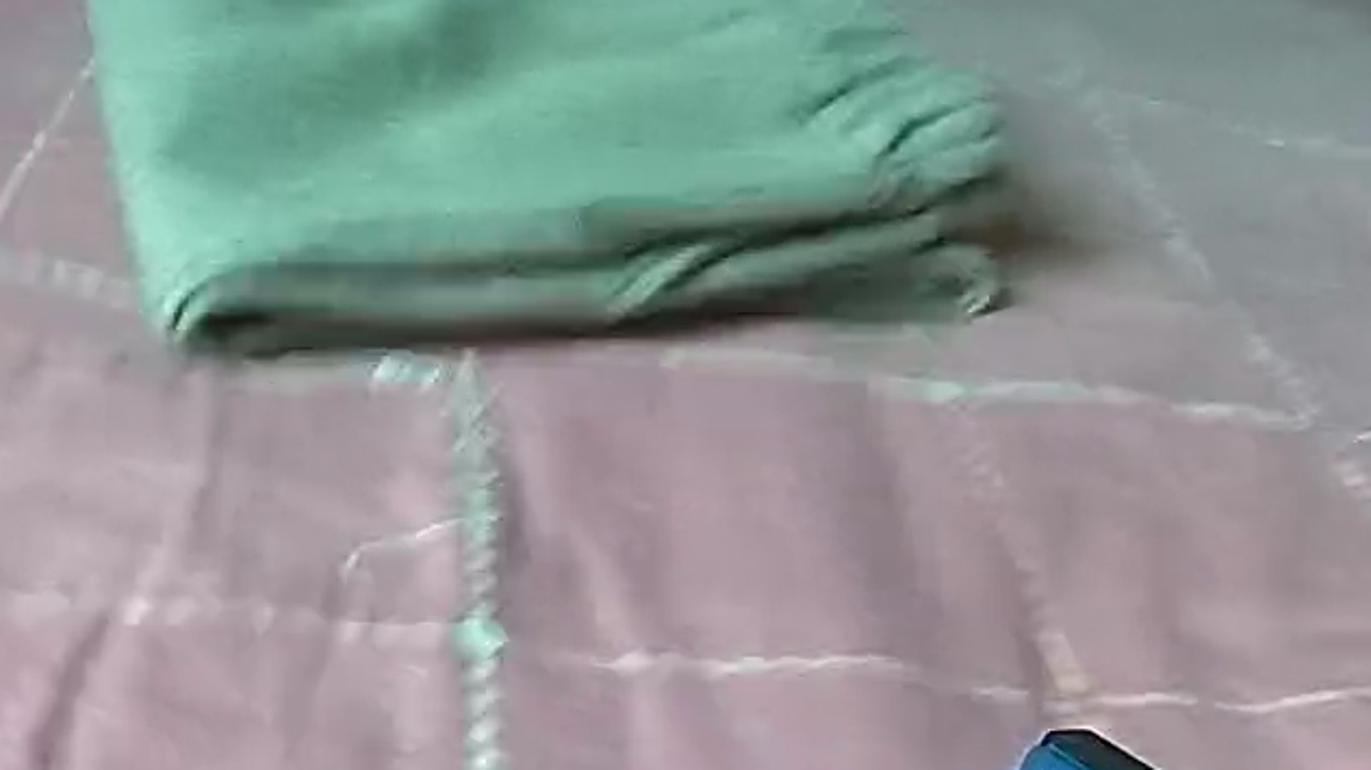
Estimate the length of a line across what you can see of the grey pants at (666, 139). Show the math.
Actual size ≈ 31.7 cm
Endpoints: (103, 139), (1011, 139)
Size in pixels = 1011 − 103 = 908 px
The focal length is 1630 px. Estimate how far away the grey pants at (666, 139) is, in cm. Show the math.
Depth = focal length × actual size ÷ size in pixels = 1630 × 31.7 ÷ 908 = 56.9 cm
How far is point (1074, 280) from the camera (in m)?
0.596
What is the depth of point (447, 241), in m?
0.471
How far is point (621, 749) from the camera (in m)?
0.333
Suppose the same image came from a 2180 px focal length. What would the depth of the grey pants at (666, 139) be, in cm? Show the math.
Depth = focal length × actual size ÷ size in pixels = 2180 × 31.7 ÷ 908 = 76.1 cm
